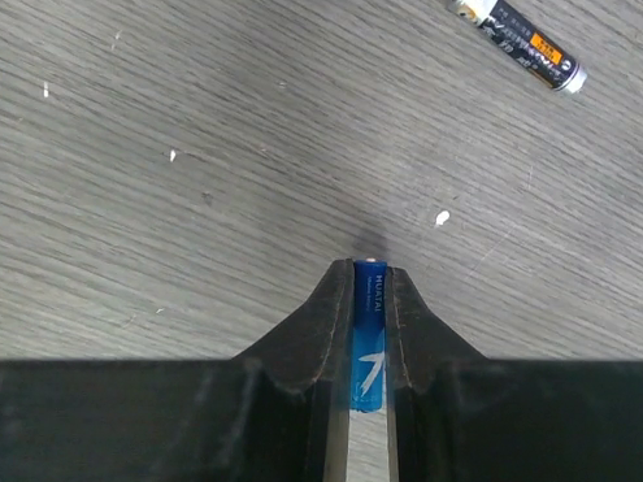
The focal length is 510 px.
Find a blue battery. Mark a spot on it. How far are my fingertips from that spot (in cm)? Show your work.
Where the fingertips would meet: pixel (369, 276), depth: about 14.9 cm
Blue battery: pixel (369, 273), depth: about 14.0 cm
Forward = object depth - fingertip depth = 14.0 - 14.9 = -0.9 cm
Right of the fingertips: about 0.0 cm
Down from the fingertips: about -0.2 cm
Total distance = sqrt(forward^2 + right^2 + down^2) = sqrt((-0.9)^2 + 0.0^2 + (-0.2)^2) = 0.9 cm
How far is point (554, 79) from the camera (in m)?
0.137
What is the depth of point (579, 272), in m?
0.170
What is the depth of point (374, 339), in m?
0.139
